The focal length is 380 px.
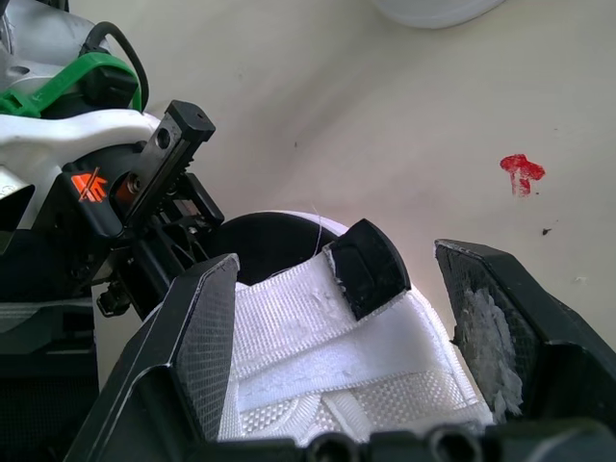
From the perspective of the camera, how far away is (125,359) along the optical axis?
0.062 m

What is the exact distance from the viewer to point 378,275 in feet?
0.358

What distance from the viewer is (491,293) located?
7.2 centimetres

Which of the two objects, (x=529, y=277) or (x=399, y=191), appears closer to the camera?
(x=529, y=277)

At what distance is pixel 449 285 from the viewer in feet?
0.310

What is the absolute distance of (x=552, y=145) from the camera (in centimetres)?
11.7

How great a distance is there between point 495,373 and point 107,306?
15.8 cm

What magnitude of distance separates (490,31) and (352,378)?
0.433 ft

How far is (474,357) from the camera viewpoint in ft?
0.268

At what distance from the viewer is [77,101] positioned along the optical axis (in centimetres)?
13.5

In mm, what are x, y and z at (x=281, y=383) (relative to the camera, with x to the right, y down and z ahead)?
(-8, 44, 109)

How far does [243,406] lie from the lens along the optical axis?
10.7cm

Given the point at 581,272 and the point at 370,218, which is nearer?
the point at 581,272

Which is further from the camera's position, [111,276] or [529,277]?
[111,276]

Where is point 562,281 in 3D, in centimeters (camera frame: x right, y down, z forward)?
(7.2, 1.4, 10.7)

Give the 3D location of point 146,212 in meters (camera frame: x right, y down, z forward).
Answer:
(-0.054, -0.007, 0.123)

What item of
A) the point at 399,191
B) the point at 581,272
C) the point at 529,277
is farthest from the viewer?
the point at 399,191

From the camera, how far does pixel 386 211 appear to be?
0.145m

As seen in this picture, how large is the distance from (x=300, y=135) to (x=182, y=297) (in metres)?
0.126

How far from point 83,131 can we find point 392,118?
0.114 m

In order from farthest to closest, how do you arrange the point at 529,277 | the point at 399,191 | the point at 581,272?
the point at 399,191, the point at 581,272, the point at 529,277

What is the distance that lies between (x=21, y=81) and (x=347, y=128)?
0.409ft

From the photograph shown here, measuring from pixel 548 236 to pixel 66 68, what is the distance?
0.170m
